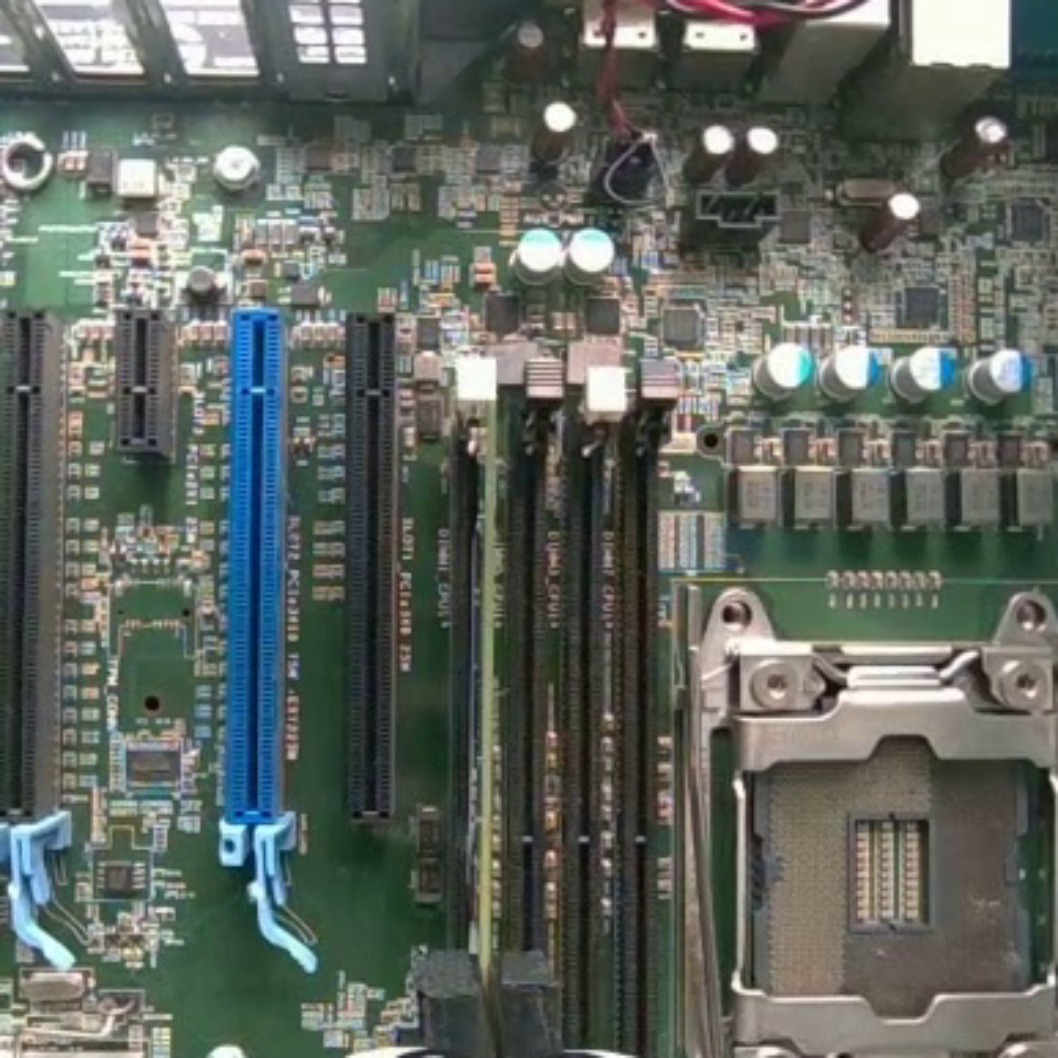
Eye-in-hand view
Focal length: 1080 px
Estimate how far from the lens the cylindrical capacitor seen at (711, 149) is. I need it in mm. Somewhere near 195mm.
